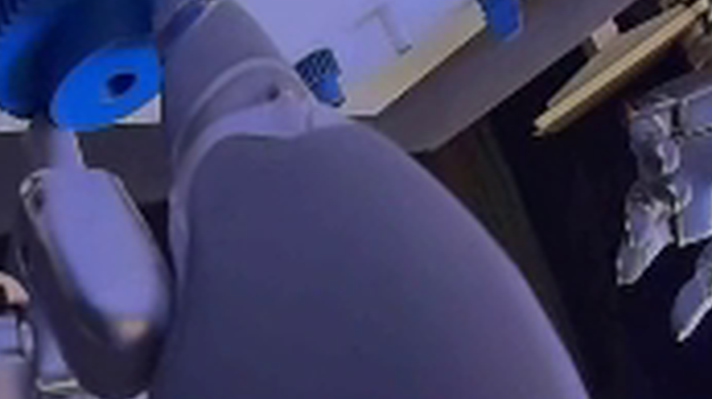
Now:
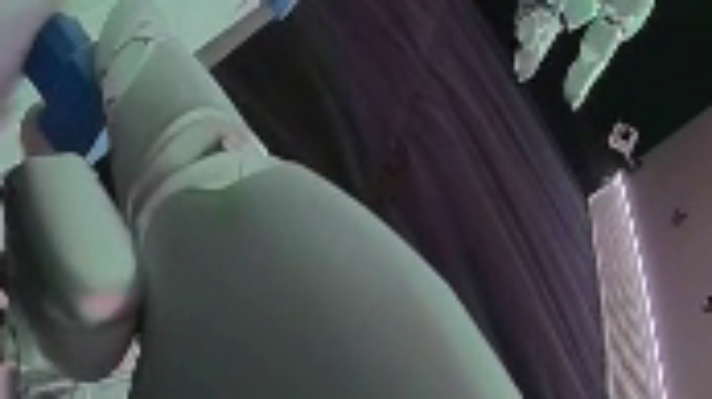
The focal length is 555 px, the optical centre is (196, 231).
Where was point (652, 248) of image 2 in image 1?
out of view
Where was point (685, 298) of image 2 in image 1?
out of view
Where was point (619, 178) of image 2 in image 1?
out of view
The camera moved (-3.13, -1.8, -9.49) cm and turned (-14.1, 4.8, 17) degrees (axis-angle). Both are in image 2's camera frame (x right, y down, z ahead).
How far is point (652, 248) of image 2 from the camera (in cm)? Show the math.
In image 1: out of view, so can't triangulate
Depth ≈ 203.3 cm
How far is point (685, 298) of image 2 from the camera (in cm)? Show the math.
In image 1: out of view, so can't triangulate
Depth ≈ 171.3 cm
